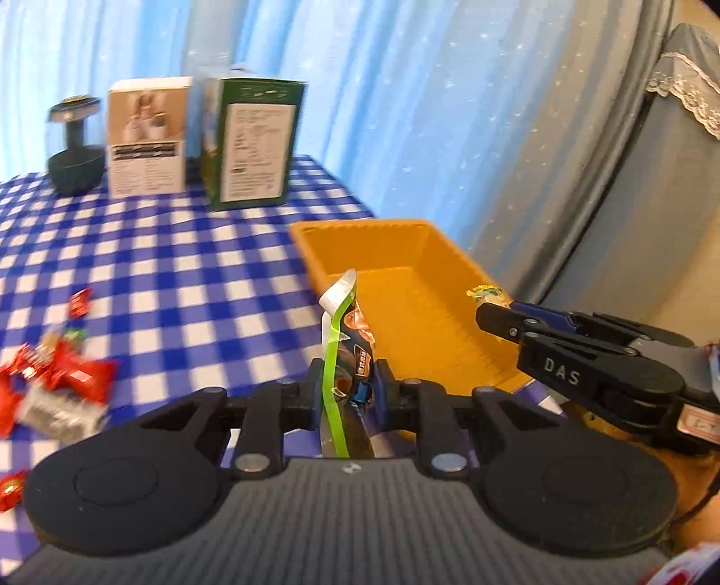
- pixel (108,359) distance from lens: 247 mm.
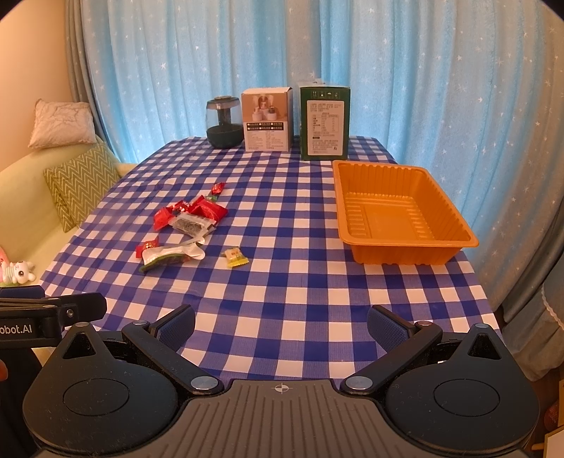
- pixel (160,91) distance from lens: 1011 mm.
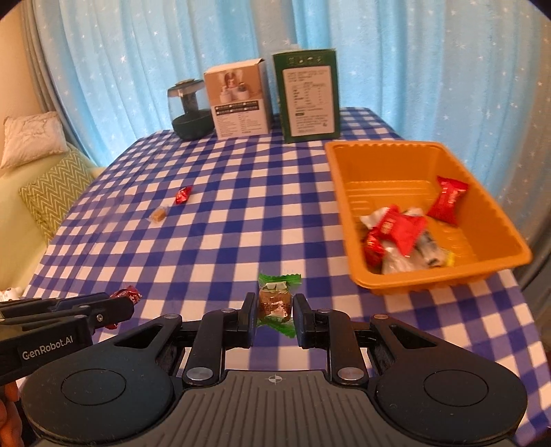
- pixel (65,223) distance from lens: 443 mm.
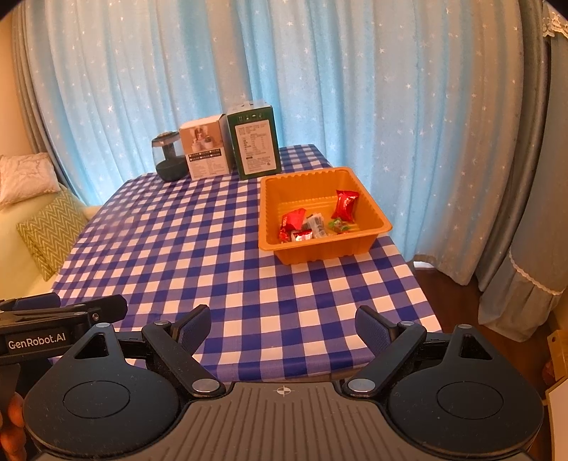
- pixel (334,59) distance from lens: 796 mm.
